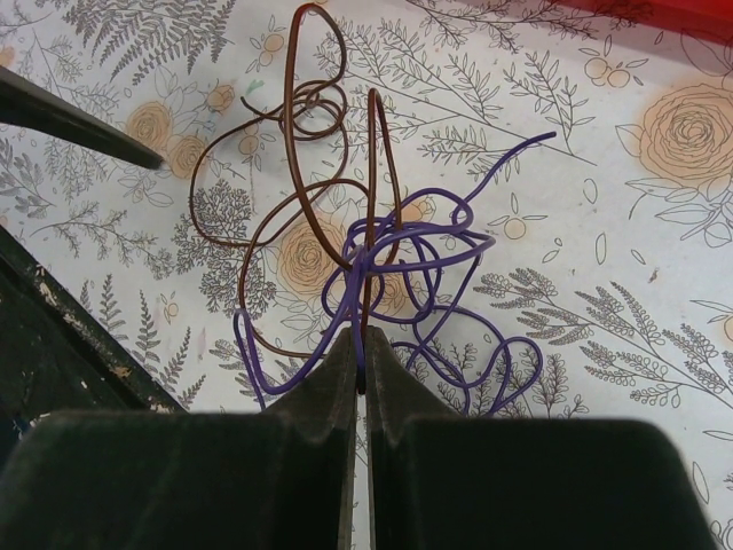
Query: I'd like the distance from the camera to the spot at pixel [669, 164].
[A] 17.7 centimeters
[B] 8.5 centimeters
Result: [A] 17.7 centimeters
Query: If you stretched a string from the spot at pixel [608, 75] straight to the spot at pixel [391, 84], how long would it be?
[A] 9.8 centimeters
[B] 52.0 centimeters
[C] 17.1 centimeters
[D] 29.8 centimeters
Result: [A] 9.8 centimeters
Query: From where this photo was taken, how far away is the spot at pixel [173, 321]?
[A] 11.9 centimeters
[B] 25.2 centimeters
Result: [B] 25.2 centimeters
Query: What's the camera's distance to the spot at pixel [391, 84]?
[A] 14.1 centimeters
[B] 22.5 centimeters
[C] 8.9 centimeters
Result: [B] 22.5 centimeters
